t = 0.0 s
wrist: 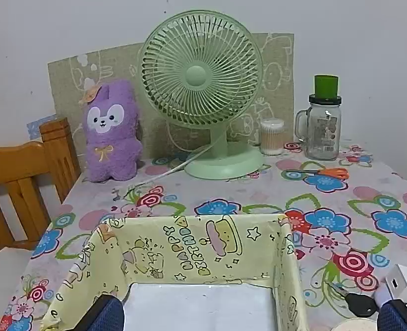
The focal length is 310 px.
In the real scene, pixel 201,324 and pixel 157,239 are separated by 10 centimeters, point to point.
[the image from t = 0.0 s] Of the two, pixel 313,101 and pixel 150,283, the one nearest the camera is pixel 150,283.
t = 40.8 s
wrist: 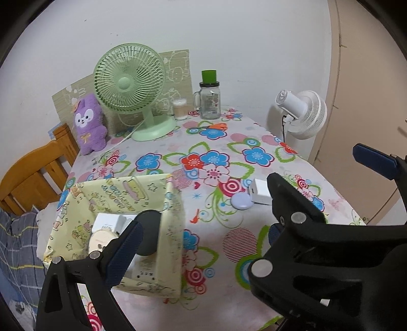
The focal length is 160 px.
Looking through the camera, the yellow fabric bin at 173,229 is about 17 centimeters away.
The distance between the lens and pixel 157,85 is 36 centimeters.
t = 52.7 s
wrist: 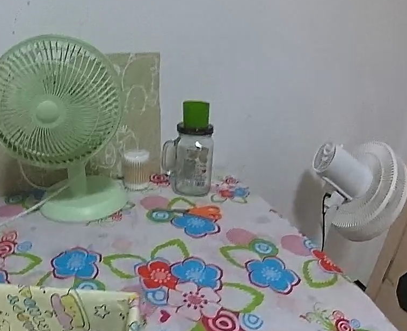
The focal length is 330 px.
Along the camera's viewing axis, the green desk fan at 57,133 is 45 centimeters out.
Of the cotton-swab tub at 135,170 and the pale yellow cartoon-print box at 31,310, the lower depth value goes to the pale yellow cartoon-print box.
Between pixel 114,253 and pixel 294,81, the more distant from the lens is pixel 294,81.
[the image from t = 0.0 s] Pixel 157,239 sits 31 centimeters from the camera.
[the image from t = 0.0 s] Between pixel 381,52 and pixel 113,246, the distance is 79 centimeters.
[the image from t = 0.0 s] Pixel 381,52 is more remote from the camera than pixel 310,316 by 41 centimeters.
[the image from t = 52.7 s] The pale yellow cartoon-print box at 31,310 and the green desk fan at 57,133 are 27 centimeters apart.
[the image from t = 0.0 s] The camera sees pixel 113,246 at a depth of 31 centimeters.
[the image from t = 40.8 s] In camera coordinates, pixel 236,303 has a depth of 16 centimeters.
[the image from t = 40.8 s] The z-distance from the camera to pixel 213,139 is 45 centimeters.
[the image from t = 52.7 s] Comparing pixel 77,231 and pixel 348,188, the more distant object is pixel 348,188.
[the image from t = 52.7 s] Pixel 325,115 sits 95 centimeters from the camera.
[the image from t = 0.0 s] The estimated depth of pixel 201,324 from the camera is 28 centimeters.
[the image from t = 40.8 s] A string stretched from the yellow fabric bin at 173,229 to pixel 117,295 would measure 16 centimeters.
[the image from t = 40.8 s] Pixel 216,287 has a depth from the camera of 18 centimeters.
